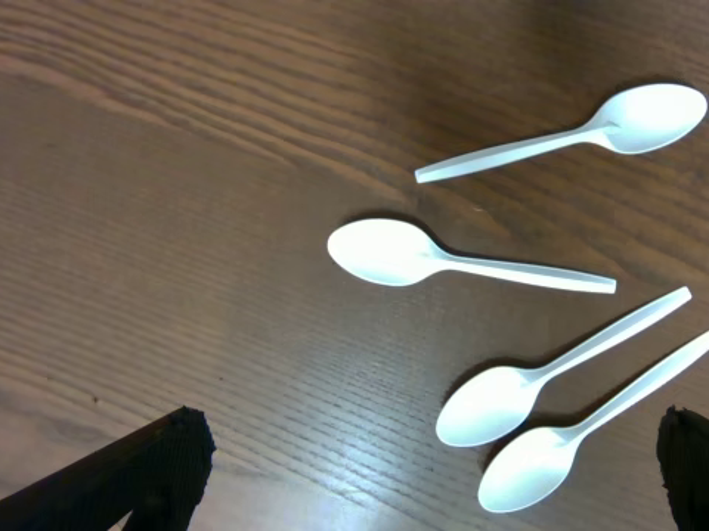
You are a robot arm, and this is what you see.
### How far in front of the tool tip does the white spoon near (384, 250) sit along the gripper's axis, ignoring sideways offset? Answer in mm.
182

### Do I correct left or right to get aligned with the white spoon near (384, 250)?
left

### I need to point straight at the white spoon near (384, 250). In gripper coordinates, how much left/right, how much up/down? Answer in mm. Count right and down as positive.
-25, 42

